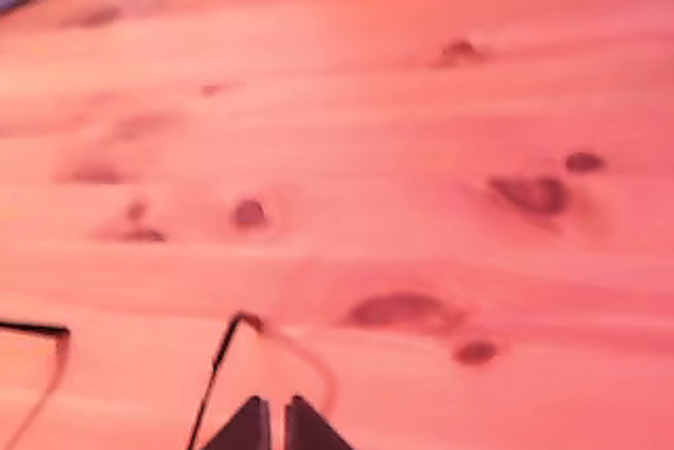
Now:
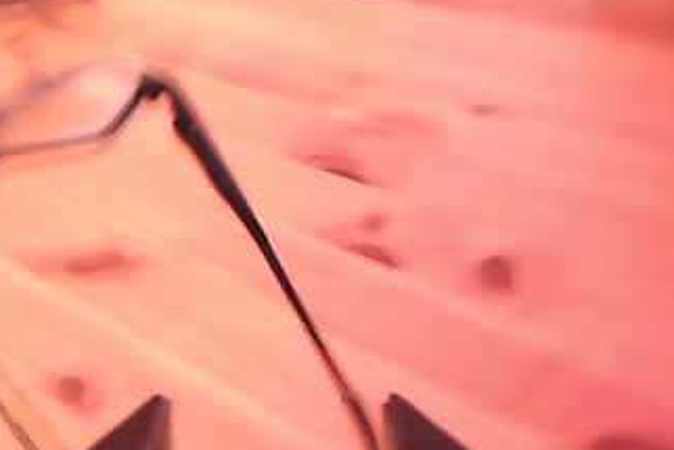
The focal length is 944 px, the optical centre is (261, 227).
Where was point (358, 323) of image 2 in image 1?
[141, 295]
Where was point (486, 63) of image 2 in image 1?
[209, 50]
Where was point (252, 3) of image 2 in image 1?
out of view
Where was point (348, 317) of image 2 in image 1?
[131, 293]
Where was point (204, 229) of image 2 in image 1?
out of view
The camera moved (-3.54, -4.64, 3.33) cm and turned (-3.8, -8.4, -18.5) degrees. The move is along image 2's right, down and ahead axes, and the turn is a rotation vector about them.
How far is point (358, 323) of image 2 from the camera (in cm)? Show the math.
In image 1: (141, 295)
Lens distortion: small
Corrected for the turn = (141, 295) rotated by (3.8, 8.4, 18.5) degrees = (273, 214)
Disparity in y = 214 - 323 = -109 px
Pixels from centre = 214 - 227 = -13 px
Depth = (focal length * move down - pixels from centre * move ahead) / disparity = (944 * (-4.64) - (-13) * 3.33) / (-109) = (-4380.16 - (-43.29)) / (-109) = -4336.87 / (-109) = 39.8 cm
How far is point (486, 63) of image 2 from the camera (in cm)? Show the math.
In image 1: (209, 50)
Lens distortion: small
Corrected for the turn = (209, 50) rotated by (3.8, 8.4, 18.5) degrees = (416, -1)
Disparity in x = 416 - 486 = -70 px
Pixels from centre = 416 - 261 = 155 px
Depth = (focal length * move right - pixels from centre * move ahead) / disparity = (944 * (-3.54) - 155 * 3.33) / (-70) = (-3341.76 - 516.15) / (-70) = -3857.91 / (-70) = 55.1 cm
